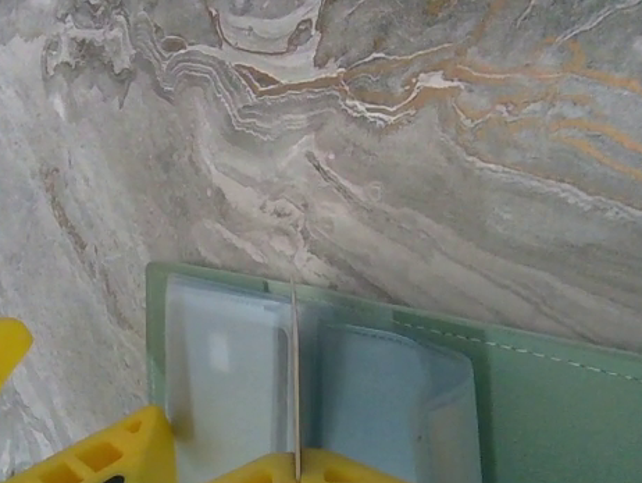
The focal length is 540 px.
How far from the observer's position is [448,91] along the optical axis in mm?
116

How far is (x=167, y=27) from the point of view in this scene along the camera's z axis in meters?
0.194

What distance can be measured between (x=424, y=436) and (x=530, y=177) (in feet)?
0.182

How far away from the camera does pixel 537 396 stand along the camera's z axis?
0.101 m

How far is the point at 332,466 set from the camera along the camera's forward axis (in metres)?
0.082

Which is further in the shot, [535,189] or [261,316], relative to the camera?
[261,316]

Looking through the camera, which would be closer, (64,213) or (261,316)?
(261,316)

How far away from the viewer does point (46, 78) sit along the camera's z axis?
276 mm

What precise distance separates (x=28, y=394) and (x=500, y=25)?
306mm

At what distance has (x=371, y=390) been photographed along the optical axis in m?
0.122

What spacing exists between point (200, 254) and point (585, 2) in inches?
4.94

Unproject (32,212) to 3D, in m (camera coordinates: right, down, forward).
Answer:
(-0.160, -0.016, 0.292)

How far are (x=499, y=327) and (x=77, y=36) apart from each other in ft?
0.765

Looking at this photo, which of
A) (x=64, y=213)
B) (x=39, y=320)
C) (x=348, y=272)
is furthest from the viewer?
(x=39, y=320)

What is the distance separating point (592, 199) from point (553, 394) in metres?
0.035

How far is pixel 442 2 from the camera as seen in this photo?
0.117m

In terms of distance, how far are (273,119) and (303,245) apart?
0.038 metres

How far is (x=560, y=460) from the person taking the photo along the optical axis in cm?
9.7

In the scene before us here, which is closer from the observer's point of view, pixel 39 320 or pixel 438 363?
pixel 438 363

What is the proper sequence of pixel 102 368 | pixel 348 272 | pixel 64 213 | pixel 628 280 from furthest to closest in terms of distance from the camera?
1. pixel 64 213
2. pixel 102 368
3. pixel 348 272
4. pixel 628 280

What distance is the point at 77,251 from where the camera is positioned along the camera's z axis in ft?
0.819

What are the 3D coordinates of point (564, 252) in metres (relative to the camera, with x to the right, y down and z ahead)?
(0.043, 0.002, 0.099)

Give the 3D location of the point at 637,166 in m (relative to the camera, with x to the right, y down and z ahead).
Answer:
(0.051, -0.012, 0.092)
